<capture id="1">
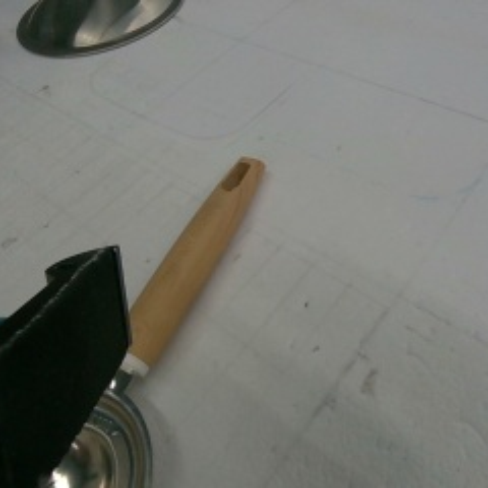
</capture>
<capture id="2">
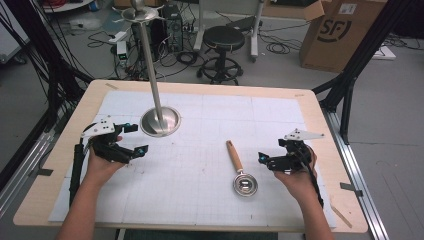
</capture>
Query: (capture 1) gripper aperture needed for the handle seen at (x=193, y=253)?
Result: Just about 2.1 centimeters.
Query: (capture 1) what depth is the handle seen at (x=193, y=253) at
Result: Its depth is about 19.2 centimeters.
